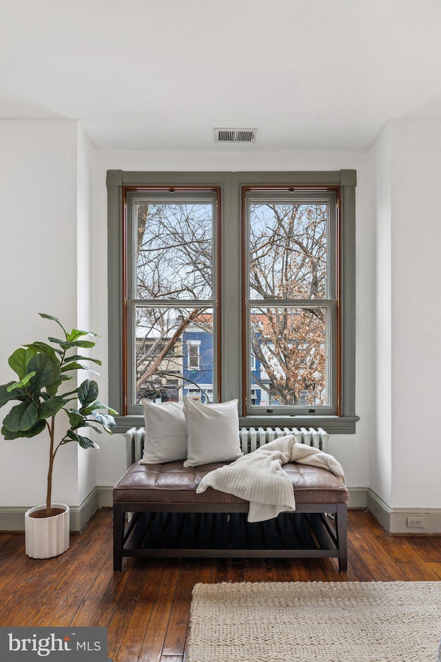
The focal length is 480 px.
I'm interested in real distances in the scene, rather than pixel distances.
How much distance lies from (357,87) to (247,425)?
99.7 inches

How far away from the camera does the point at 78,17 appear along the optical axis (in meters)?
2.34

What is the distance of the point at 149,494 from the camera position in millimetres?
2820

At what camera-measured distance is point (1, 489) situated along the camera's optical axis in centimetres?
340

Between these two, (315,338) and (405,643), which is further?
(315,338)

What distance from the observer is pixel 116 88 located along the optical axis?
9.89ft

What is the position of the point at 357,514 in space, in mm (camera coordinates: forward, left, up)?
(3766, -1080, -1443)

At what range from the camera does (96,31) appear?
2.45 meters

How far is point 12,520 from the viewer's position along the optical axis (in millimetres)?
3398

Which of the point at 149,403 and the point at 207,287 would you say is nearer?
the point at 149,403

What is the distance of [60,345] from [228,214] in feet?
5.73

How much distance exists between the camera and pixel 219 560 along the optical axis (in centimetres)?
294

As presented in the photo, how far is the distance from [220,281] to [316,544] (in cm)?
207

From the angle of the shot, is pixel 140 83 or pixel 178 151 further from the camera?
pixel 178 151

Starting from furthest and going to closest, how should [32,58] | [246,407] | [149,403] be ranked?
[246,407] > [149,403] > [32,58]

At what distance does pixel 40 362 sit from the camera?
116 inches

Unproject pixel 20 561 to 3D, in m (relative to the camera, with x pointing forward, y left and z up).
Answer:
(2.94, 1.23, -1.42)

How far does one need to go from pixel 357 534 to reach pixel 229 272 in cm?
218

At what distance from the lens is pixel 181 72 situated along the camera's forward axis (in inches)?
111

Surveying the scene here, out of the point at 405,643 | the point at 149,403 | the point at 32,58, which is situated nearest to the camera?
the point at 405,643

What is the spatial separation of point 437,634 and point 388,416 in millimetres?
1505

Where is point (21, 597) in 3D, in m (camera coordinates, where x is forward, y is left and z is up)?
(2.50, 1.04, -1.39)

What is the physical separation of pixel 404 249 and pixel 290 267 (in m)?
0.94
